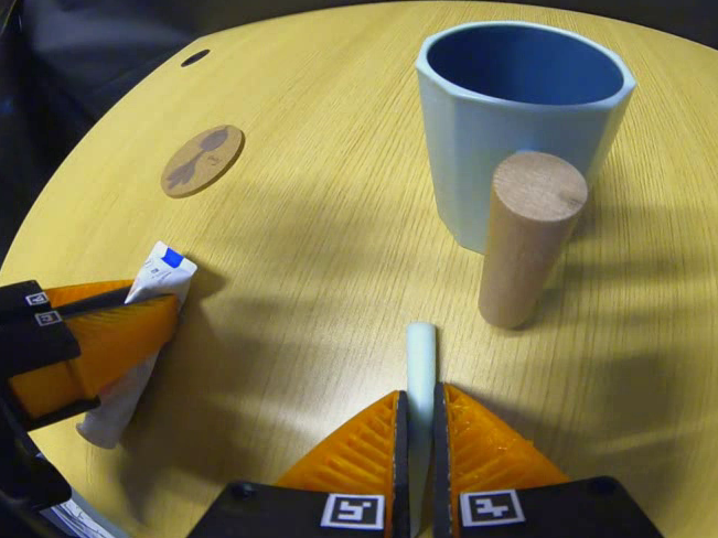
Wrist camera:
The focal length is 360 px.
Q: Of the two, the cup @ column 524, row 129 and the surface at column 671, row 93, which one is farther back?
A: The surface at column 671, row 93
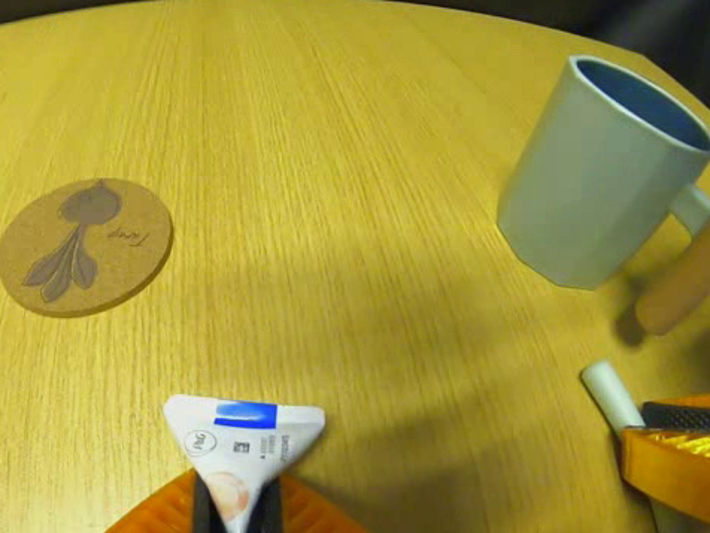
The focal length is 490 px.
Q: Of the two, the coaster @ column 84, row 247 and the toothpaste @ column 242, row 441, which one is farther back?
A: The coaster
